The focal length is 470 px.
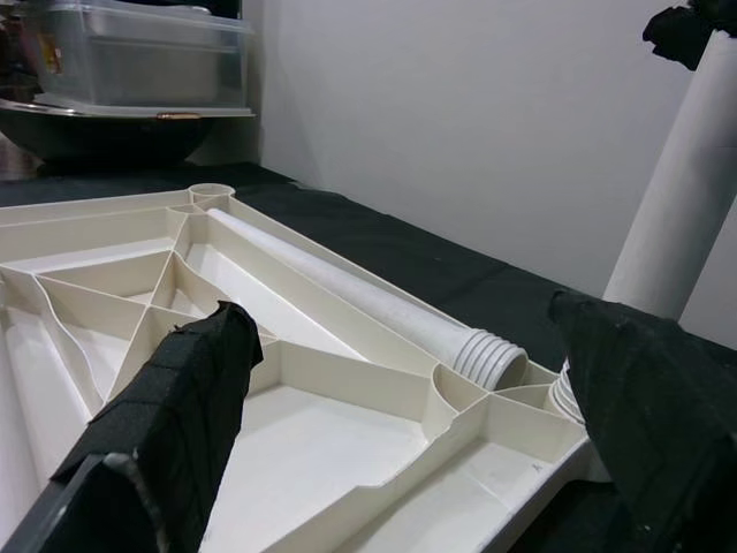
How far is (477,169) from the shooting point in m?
0.572

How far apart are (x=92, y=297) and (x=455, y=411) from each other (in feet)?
0.824

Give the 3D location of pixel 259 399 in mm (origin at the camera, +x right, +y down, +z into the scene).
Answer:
(-68, 76, 287)

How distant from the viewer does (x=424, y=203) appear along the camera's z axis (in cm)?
63.1

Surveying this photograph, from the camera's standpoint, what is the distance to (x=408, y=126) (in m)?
0.621

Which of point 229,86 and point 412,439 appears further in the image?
point 229,86

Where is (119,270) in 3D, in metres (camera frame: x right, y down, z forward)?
(-0.196, -0.005, 0.363)

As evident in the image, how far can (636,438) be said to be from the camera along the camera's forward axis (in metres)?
0.072

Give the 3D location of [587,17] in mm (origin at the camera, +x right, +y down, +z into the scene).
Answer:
(220, -261, 464)

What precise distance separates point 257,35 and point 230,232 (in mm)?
464

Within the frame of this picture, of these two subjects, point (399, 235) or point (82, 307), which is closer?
point (82, 307)

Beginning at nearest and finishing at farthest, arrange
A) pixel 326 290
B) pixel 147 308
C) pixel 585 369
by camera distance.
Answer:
pixel 585 369 → pixel 147 308 → pixel 326 290

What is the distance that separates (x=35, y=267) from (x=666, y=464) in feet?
1.499

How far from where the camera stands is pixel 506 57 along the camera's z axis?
1.714 feet

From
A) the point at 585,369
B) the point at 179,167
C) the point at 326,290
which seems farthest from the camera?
the point at 179,167

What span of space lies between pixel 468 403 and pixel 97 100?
0.657m

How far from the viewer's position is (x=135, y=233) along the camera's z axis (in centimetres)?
46.0

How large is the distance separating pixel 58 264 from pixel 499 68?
0.492 metres

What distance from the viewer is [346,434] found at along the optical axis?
0.267 metres

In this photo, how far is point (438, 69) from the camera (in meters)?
0.576

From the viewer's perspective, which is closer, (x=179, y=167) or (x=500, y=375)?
(x=500, y=375)

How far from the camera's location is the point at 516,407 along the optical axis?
26.8 cm
